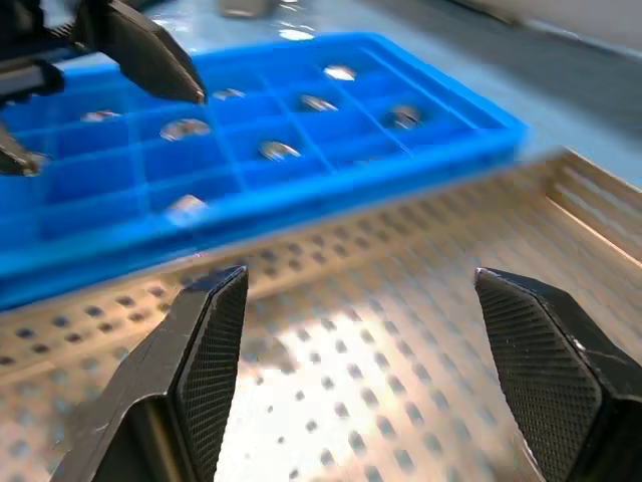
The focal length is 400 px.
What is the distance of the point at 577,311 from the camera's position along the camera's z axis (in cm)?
7.3

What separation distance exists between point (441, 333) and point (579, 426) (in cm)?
14.5

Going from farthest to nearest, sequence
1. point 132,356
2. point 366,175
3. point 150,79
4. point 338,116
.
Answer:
point 338,116 > point 366,175 > point 150,79 > point 132,356

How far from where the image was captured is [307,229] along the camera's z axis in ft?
0.688

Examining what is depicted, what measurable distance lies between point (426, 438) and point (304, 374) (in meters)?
0.061

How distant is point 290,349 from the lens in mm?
198

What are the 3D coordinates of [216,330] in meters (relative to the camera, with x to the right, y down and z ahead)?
(-0.020, 0.017, 0.077)

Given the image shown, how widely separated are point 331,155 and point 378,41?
0.566ft

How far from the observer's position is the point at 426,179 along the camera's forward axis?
229 mm

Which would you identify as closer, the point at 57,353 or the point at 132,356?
the point at 132,356

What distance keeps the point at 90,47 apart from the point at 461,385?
225mm

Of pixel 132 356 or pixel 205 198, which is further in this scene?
pixel 205 198

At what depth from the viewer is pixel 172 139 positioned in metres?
0.269

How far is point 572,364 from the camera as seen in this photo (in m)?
0.065

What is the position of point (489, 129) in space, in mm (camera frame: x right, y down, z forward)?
(116, -77, 262)

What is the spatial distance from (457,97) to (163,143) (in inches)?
8.33

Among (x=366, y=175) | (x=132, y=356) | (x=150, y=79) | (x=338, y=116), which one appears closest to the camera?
(x=132, y=356)

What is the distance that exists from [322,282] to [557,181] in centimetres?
18.7

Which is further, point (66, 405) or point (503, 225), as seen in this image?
point (503, 225)

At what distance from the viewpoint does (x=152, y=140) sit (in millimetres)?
301

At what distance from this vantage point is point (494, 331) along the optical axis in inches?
3.69

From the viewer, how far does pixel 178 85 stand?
158mm

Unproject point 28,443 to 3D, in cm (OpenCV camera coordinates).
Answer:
(-12.3, 8.5, 16.6)
